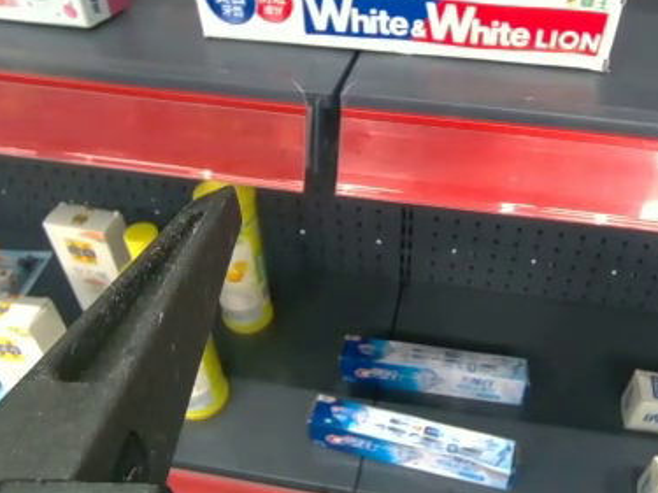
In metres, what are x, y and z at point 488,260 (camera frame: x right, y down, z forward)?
(0.205, 0.018, 0.711)

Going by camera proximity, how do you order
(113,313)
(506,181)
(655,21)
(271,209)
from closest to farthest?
(113,313) < (506,181) < (655,21) < (271,209)

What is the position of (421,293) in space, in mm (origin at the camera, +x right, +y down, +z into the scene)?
(120, 60, 722)

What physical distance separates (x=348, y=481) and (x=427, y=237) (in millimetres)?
304

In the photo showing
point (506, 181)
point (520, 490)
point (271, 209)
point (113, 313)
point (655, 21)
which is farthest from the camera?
point (271, 209)

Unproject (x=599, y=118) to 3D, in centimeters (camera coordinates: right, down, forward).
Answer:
(11.8, -5.6, 23.5)

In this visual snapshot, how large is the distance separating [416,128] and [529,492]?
0.43 meters

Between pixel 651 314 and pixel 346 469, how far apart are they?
1.393 feet

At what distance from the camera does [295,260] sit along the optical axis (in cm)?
77.1

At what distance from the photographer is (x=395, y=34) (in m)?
0.29

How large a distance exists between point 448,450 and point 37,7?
46.8 centimetres

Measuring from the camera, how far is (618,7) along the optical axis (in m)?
0.25

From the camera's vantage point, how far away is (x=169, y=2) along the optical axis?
0.36 meters

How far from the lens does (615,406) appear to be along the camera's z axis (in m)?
0.59

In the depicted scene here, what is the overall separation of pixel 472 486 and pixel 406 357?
0.482ft

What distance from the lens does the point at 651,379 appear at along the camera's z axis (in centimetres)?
53.8

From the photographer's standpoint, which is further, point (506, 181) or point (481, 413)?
point (481, 413)

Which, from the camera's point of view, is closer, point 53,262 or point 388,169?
point 388,169

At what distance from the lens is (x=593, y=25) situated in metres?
0.26

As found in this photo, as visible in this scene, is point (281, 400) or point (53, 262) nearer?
point (281, 400)

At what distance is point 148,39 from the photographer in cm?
31.8

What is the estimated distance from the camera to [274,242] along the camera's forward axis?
2.515 ft

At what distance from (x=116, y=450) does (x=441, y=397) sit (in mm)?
574
